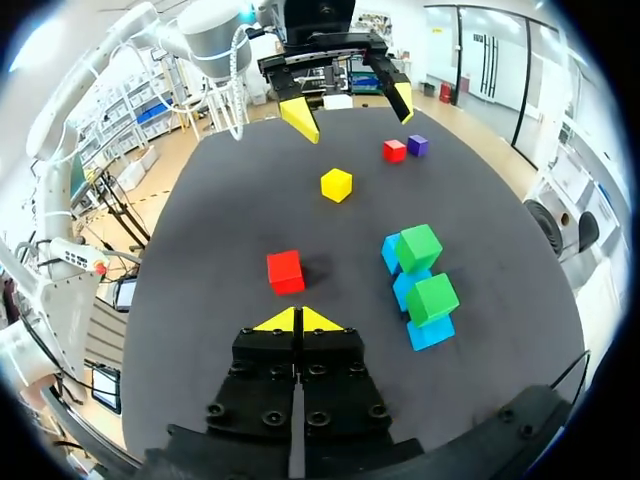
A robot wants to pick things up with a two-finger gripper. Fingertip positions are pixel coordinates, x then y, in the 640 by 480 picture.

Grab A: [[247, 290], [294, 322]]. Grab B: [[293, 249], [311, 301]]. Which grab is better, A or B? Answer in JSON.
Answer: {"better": "B", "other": "misses"}

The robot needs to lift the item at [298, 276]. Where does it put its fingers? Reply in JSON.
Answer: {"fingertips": [[263, 281], [313, 272]]}

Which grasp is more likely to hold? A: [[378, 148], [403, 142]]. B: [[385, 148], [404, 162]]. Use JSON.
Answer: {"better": "B", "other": "misses"}

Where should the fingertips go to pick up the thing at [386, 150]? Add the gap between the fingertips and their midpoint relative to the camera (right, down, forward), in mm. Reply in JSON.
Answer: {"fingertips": [[376, 151], [410, 158]], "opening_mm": 62, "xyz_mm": [156, -139, 337]}

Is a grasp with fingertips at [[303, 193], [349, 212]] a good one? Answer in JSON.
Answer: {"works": false, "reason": "misses"}

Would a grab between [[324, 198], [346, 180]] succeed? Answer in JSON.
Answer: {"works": true}

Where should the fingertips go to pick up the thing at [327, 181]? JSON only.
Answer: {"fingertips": [[312, 183], [358, 198]]}

